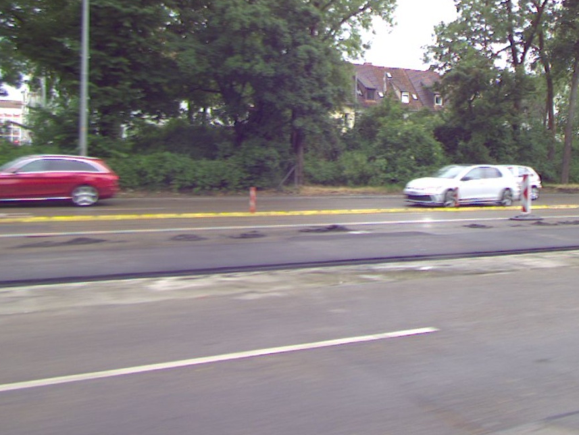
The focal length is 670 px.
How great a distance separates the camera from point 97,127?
25281 millimetres

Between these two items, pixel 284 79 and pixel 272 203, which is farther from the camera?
pixel 284 79

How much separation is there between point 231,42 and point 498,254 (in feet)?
50.1

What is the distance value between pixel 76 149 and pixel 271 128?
858 cm

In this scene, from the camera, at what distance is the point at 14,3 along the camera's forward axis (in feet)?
83.7

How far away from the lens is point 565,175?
35.4 m

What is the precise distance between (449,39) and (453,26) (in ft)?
2.45

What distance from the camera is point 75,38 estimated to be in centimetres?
2340

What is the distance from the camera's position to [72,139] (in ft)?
80.7

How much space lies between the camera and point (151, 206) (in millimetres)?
18318

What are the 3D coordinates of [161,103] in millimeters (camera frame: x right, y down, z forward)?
(-4990, -4287, 26184)

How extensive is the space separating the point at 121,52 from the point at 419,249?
17.1 meters

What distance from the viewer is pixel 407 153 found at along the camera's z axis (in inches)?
1186

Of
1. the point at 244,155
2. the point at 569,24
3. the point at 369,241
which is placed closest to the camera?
the point at 369,241

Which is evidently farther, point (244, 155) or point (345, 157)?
point (345, 157)

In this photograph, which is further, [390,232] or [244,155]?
[244,155]

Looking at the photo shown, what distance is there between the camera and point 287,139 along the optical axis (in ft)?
84.9

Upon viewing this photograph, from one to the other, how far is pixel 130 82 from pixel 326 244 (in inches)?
694

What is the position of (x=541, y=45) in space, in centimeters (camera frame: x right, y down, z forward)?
(1451, -947, 3693)

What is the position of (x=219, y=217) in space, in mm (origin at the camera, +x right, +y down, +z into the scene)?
(-1619, -8, 15931)

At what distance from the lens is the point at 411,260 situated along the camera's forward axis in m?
10.3

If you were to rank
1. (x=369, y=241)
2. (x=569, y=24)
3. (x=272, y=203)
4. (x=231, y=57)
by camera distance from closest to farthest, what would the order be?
(x=369, y=241), (x=272, y=203), (x=231, y=57), (x=569, y=24)

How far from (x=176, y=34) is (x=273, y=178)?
650 cm
